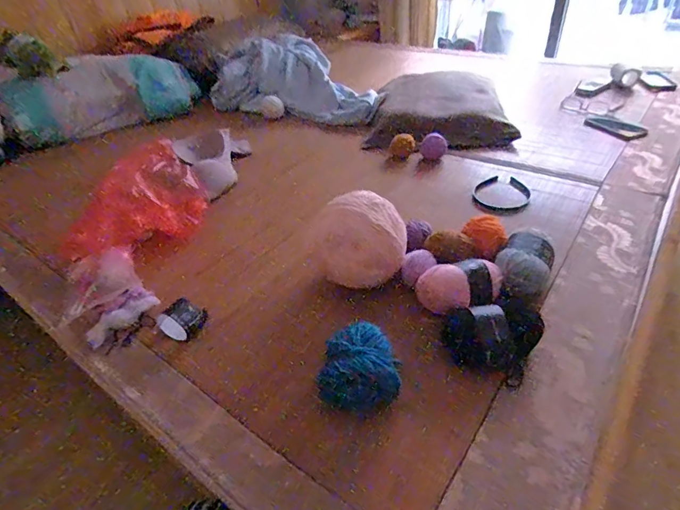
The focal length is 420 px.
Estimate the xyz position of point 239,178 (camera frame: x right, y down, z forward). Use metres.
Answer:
(-0.262, -0.199, 1.103)

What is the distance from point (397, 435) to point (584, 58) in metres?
2.314

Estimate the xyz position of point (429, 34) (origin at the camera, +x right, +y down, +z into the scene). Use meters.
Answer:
(0.521, -1.278, 2.457)

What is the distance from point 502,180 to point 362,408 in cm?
65.9

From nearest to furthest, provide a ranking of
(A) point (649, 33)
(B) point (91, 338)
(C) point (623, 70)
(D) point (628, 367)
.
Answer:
(D) point (628, 367)
(B) point (91, 338)
(C) point (623, 70)
(A) point (649, 33)

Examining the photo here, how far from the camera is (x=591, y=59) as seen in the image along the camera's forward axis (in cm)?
209.4

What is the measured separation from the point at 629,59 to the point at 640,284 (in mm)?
1882

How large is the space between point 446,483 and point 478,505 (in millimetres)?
36

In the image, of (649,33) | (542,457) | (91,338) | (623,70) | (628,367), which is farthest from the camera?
(649,33)

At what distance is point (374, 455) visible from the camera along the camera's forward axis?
18.78 inches

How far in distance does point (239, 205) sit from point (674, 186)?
0.973 meters

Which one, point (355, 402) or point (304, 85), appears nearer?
point (355, 402)

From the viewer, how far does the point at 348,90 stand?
4.737ft

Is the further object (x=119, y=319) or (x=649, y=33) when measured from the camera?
(x=649, y=33)

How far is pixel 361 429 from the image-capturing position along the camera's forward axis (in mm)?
494

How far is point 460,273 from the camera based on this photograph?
63.1 cm

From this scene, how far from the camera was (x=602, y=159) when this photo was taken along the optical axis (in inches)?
39.25

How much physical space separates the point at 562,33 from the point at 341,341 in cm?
227.7

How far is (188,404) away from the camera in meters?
0.577

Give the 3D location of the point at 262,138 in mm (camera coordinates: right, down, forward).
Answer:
(-230, -343, 1246)

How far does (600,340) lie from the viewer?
0.582 m

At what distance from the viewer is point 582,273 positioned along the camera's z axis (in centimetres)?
69.7

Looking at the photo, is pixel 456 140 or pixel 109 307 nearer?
pixel 109 307
